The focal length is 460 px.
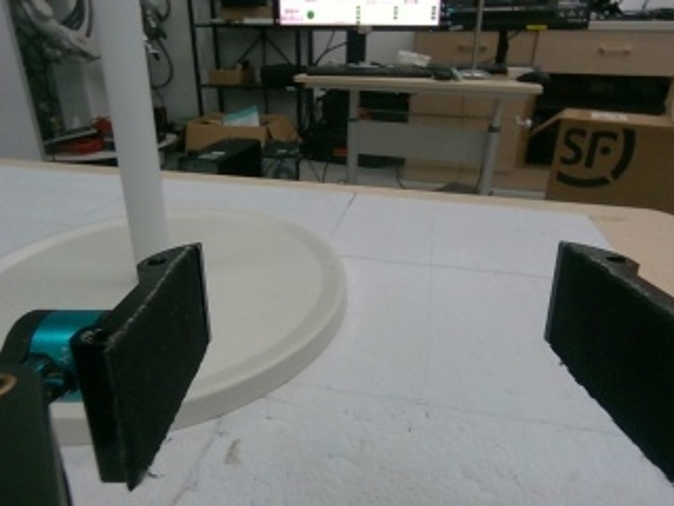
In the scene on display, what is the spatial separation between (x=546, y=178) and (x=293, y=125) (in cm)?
154.5

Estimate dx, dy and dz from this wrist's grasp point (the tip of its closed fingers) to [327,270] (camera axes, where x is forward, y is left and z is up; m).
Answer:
(0.148, 0.013, -0.004)

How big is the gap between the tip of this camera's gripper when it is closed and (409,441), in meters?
0.084

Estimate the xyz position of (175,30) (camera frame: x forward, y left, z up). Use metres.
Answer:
(3.073, 1.094, 1.509)

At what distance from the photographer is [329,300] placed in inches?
9.11

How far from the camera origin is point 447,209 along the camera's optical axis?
0.387m

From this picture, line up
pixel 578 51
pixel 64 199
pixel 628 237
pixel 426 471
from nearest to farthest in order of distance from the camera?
pixel 426 471 < pixel 628 237 < pixel 64 199 < pixel 578 51

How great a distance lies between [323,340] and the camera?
0.212m

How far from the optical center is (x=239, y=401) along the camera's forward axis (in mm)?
178

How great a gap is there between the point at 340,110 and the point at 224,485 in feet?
8.854

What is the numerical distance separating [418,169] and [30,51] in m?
2.244

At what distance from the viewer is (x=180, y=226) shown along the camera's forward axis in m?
0.327

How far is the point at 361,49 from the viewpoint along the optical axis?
1770 millimetres

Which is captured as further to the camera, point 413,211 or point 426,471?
point 413,211

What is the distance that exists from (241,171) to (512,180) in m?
1.523

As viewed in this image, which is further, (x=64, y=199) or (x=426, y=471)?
(x=64, y=199)

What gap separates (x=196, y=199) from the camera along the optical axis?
40.1 centimetres

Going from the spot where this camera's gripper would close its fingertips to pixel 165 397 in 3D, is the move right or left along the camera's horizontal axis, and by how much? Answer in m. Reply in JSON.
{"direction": "left", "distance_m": 0.037}

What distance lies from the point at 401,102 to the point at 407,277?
2379 millimetres

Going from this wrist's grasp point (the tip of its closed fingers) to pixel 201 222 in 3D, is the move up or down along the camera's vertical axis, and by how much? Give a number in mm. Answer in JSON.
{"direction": "up", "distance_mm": 28}

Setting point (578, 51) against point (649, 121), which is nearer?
point (649, 121)

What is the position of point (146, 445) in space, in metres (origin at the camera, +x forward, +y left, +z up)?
(0.071, 0.030, -0.030)

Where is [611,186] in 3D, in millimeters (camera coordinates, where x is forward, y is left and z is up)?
(1514, -907, 219)

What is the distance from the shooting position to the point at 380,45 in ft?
9.048

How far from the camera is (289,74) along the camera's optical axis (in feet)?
9.535

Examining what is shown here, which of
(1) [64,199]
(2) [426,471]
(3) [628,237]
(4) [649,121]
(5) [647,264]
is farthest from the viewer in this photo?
(4) [649,121]

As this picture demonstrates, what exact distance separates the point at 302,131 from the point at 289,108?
266 millimetres
